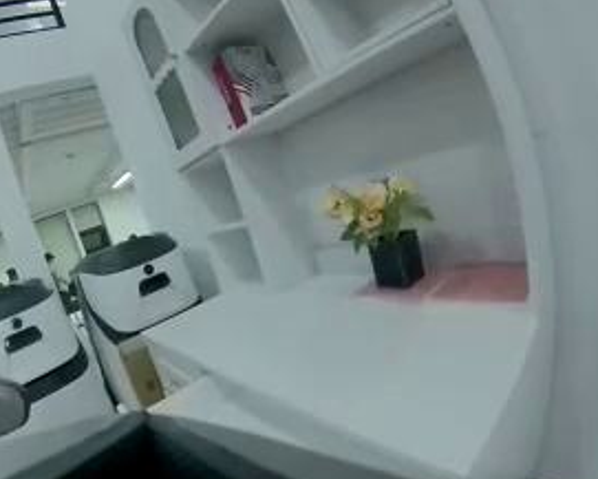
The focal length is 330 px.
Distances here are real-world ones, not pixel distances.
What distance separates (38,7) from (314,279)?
3.013 meters

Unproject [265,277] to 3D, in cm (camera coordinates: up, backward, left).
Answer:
(-12.0, -108.5, 10.2)

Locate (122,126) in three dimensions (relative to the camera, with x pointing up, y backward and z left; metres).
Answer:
(0.787, -1.956, 1.118)

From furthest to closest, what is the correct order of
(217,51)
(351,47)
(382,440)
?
1. (217,51)
2. (351,47)
3. (382,440)

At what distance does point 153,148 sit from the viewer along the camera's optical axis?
1.766 metres

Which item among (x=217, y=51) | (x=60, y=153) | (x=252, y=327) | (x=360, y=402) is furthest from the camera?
(x=60, y=153)

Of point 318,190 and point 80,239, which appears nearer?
point 318,190

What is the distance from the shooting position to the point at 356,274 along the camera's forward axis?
1113 millimetres

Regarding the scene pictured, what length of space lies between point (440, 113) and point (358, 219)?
0.355 meters

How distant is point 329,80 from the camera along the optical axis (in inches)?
28.67

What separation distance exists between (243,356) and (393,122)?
0.701 metres

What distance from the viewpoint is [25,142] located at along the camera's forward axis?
254.2 cm

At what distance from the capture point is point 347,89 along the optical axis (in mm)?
888

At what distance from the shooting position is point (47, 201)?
3056 mm

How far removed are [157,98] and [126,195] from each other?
3.255m

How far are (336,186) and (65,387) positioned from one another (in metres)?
1.390

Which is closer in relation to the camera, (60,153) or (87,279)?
(87,279)

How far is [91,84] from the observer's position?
213.8cm

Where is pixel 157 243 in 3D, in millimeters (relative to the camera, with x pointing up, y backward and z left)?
(-18, -1532, 677)

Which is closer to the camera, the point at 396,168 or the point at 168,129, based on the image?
the point at 396,168

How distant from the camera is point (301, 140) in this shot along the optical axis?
1.124 metres

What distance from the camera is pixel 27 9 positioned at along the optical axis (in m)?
1.816

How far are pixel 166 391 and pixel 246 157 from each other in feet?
2.862
